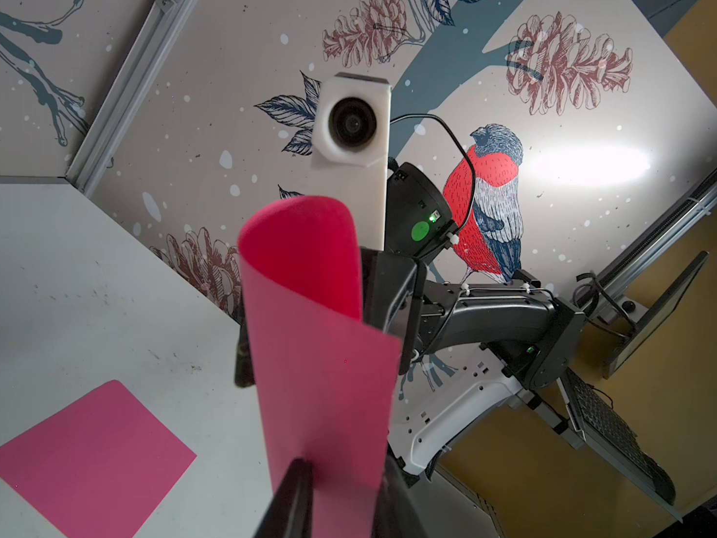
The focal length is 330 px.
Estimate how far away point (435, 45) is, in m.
0.637
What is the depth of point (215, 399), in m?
0.521
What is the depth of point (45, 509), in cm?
29.4
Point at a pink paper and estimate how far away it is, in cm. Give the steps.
Pixel: (96, 464)
Edges: (47, 418), (152, 512)
Size in pixels = sqrt((152 - 47)^2 + (512 - 418)^2) = 141 px
Real size: about 14.5 cm
Depth = focal length * real size / size in pixels = 330 * 14.5 / 141 = 33.9 cm
